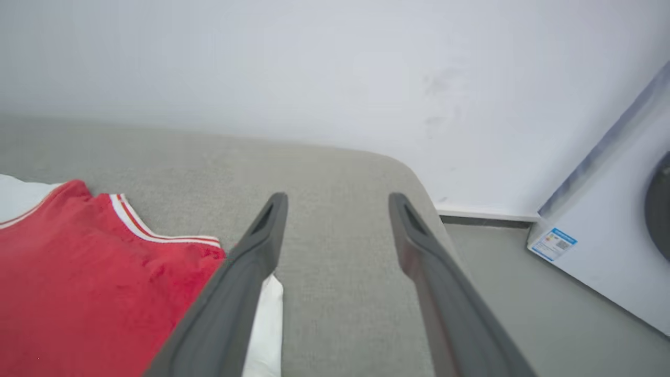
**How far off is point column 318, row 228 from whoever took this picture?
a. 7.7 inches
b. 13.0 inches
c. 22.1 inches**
b

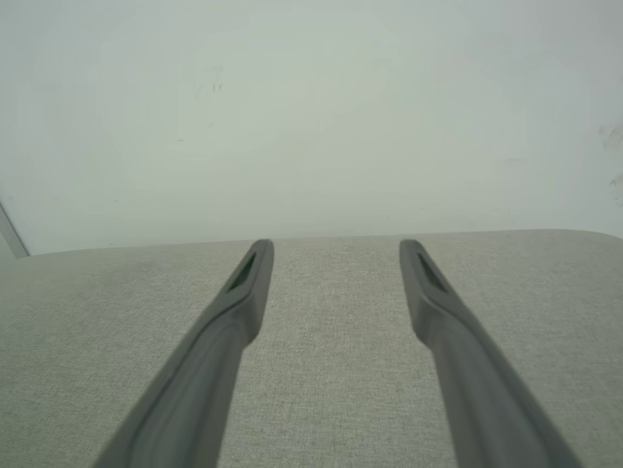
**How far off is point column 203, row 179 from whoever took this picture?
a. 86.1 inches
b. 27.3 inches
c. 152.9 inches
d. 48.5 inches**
b

